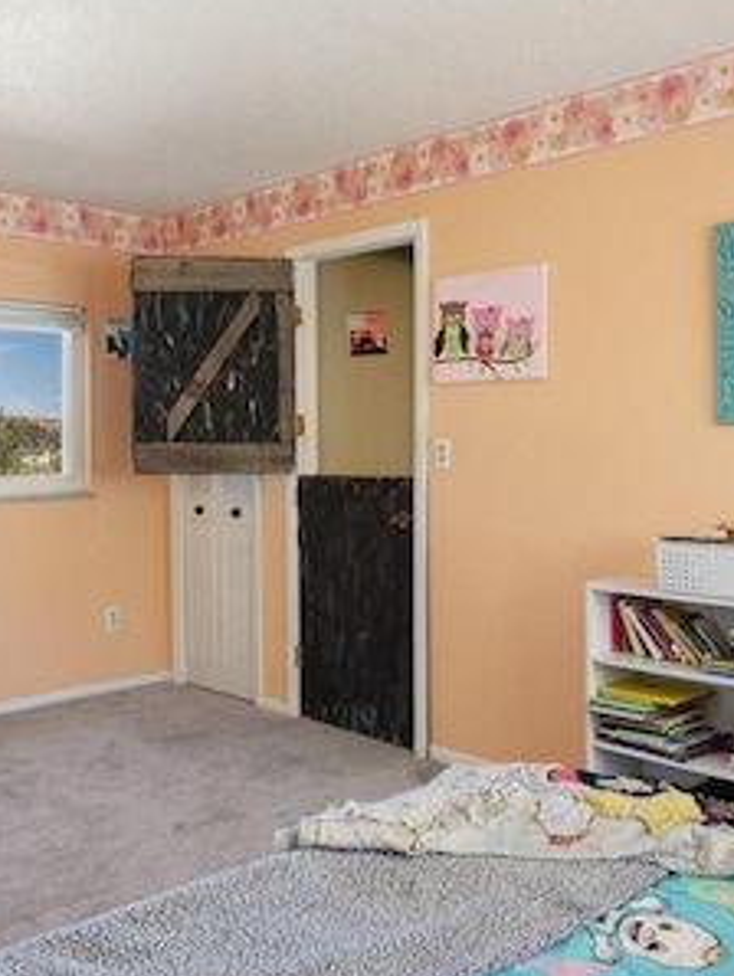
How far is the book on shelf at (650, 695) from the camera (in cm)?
291.8
